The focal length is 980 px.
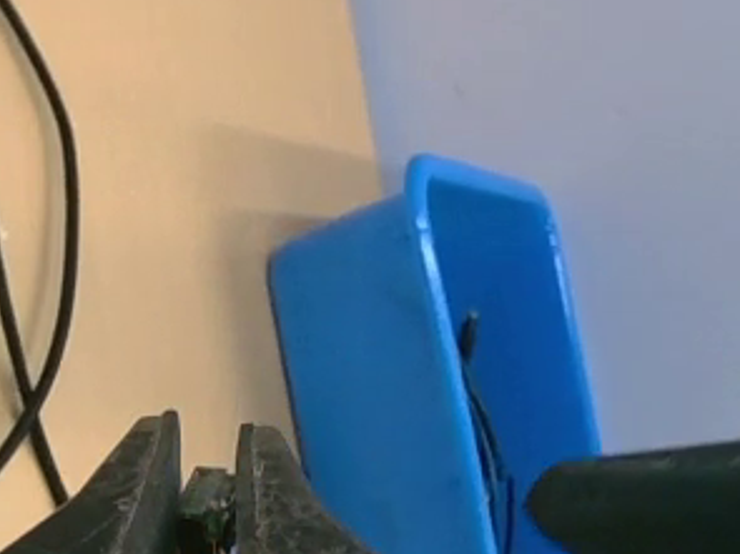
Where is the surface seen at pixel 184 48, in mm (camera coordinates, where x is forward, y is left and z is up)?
(621, 118, 144)

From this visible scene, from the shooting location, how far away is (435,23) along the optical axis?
0.873 meters

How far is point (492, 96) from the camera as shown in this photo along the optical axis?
0.853m

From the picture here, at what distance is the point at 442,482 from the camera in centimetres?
57.1

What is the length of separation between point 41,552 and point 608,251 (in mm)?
759

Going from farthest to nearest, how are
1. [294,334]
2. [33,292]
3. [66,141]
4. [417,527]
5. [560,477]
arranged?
[294,334], [417,527], [66,141], [33,292], [560,477]

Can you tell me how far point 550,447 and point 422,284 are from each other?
0.968 ft

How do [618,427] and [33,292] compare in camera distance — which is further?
[618,427]

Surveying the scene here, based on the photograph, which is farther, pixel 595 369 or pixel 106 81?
pixel 595 369

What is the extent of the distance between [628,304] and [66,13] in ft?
1.622

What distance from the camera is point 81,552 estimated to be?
0.294 feet

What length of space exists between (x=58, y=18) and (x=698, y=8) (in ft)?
1.646

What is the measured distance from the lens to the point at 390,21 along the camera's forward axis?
88.9cm

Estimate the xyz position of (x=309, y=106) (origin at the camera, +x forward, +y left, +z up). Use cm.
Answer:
(77.2, 4.8, 13.2)

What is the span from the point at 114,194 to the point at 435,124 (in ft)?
1.338

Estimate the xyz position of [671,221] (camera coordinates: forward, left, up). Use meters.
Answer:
(0.796, -0.230, 0.042)

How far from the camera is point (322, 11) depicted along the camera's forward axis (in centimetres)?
83.3

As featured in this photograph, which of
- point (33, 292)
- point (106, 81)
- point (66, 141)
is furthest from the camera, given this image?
point (106, 81)

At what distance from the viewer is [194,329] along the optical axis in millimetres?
562

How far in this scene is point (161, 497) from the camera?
120mm

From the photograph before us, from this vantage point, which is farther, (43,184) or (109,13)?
(109,13)

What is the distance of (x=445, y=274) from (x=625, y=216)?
0.148 metres

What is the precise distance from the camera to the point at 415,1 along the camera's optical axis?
88.0 centimetres
